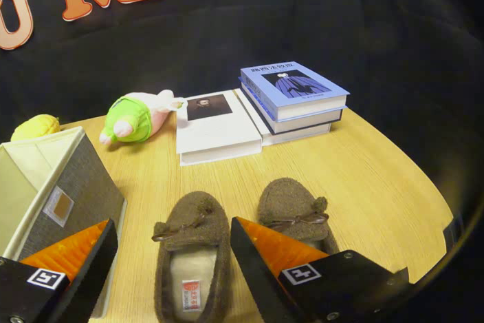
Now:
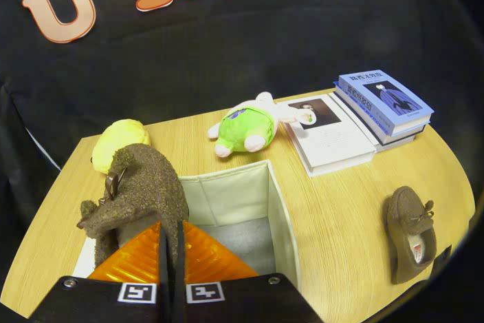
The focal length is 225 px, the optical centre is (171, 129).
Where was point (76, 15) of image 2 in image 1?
[19, 25]
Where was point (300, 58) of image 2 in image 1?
[215, 58]
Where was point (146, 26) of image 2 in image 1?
[73, 33]
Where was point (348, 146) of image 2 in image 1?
[227, 135]
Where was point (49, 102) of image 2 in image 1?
out of view
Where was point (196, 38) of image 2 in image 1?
[112, 42]
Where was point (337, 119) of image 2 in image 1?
[229, 110]
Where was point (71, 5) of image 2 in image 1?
[16, 16]
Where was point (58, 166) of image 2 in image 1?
hidden
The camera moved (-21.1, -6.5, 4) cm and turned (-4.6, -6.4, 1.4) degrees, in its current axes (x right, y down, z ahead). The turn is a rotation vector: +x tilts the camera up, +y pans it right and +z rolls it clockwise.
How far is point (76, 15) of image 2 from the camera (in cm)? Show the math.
Same point in image 1: (19, 25)
Lens distortion: too large to triangulate
Estimated depth ≈ 62.4 cm
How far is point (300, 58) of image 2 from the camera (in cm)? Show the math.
Same point in image 1: (215, 58)
Lens distortion: too large to triangulate
Estimated depth ≈ 63.5 cm
